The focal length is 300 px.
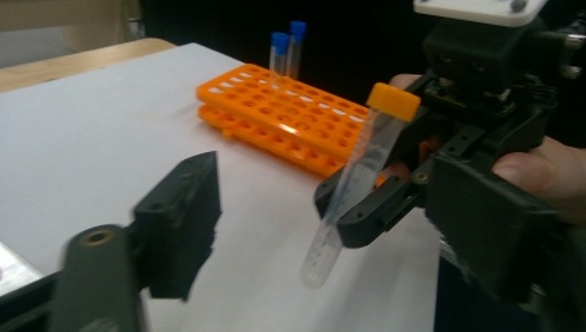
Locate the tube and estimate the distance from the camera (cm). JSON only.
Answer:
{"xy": [358, 166], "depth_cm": 14.0}

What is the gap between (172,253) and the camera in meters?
0.072

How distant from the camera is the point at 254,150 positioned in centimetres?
35.3

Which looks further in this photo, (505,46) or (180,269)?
(505,46)

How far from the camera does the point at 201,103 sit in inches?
16.11

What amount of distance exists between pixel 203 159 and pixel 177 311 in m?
0.151

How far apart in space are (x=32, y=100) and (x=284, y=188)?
306 mm

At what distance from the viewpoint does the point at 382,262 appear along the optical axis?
0.263 m

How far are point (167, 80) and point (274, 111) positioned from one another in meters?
0.204

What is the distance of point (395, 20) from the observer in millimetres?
861

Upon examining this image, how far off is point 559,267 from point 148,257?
0.295 ft

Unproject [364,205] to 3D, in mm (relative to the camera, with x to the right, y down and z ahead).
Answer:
(34, 19, 140)

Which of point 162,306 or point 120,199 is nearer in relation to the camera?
point 162,306

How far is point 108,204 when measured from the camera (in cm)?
25.2

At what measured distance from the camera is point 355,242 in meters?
0.142

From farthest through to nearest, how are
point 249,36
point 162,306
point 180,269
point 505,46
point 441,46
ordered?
1. point 249,36
2. point 162,306
3. point 441,46
4. point 505,46
5. point 180,269

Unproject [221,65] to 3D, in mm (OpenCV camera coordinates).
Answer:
(-121, -173, 519)

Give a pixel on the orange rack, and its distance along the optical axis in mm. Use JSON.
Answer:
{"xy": [290, 118], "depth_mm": 332}

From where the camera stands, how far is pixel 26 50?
5.595 feet
